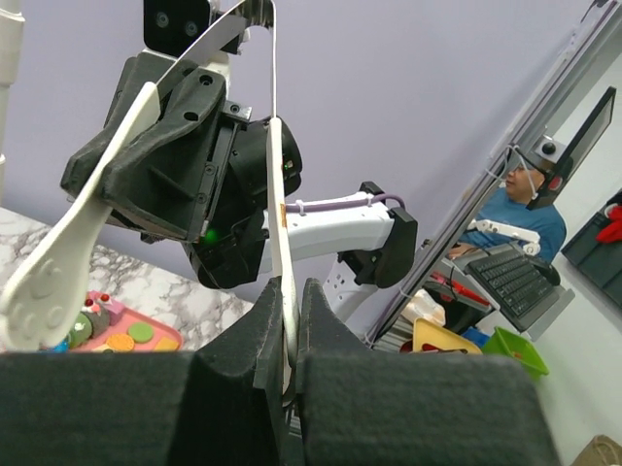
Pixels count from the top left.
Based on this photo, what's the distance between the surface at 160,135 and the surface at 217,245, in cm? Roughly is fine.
Straight line: 16 cm.

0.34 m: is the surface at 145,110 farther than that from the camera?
No.

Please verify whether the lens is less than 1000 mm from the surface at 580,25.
Yes.

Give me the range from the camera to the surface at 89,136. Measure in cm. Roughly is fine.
About 75 cm from the camera.

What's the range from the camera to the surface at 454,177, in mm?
Maybe 794 mm.

